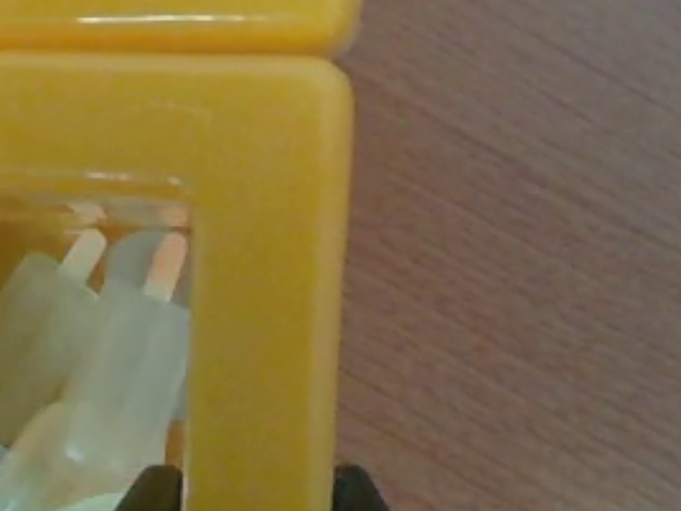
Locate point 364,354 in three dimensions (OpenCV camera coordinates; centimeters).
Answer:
(0.3, 1.4, 14.5)

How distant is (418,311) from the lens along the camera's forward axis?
0.474 feet

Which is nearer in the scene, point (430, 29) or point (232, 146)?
point (232, 146)

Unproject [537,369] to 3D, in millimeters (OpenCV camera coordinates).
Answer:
(27, 16, 143)

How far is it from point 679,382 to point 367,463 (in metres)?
0.044

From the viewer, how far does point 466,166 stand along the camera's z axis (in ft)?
0.473

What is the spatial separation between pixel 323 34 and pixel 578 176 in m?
0.074

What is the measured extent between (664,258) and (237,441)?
0.276ft

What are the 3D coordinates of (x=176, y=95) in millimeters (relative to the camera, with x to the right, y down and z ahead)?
(-13, -13, 77)

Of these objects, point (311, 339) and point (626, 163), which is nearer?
point (311, 339)

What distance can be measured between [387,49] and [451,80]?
0.034 feet

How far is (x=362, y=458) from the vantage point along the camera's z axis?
5.70 inches

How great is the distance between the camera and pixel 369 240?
5.71 inches

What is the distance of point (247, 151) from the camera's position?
7.7 centimetres

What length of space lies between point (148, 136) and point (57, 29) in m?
0.011

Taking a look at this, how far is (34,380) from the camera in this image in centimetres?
13.9

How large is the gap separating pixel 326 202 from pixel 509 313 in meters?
0.071

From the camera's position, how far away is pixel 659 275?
5.58 inches

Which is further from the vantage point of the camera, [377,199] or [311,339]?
[377,199]

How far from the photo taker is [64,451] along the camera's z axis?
0.442 ft

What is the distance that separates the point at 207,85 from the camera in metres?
0.076
